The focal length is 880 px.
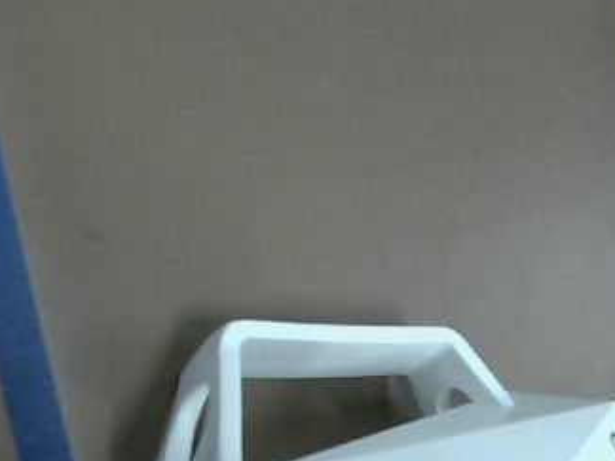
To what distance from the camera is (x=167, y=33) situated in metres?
0.20

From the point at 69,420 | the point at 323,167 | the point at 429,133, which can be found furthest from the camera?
the point at 429,133

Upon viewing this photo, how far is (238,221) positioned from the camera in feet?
0.67

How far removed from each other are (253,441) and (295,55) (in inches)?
3.68

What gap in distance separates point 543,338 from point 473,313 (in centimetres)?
3.4

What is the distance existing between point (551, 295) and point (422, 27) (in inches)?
3.64

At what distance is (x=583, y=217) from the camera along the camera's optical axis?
0.948 feet

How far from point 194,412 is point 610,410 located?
9.5cm

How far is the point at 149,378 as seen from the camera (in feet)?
0.61

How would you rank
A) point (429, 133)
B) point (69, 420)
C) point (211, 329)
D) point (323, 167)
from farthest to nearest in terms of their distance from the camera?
point (429, 133) → point (323, 167) → point (211, 329) → point (69, 420)

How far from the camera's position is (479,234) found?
25.6 cm

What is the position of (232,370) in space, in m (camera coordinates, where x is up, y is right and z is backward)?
(-0.027, -0.014, -0.171)

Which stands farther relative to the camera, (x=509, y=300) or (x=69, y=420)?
(x=509, y=300)

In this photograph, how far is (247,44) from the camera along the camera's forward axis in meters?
0.21

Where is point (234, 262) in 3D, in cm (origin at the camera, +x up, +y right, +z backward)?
(-0.7, -1.6, -20.3)

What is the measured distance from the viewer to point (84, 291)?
0.593 feet

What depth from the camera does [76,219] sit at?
182 millimetres

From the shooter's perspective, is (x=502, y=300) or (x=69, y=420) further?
(x=502, y=300)

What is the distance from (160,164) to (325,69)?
5.5 cm

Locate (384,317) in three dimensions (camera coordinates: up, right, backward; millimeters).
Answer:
(-23, 20, -229)

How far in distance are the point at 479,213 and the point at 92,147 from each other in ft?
0.39

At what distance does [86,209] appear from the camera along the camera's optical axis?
183mm

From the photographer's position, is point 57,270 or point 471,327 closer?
point 57,270
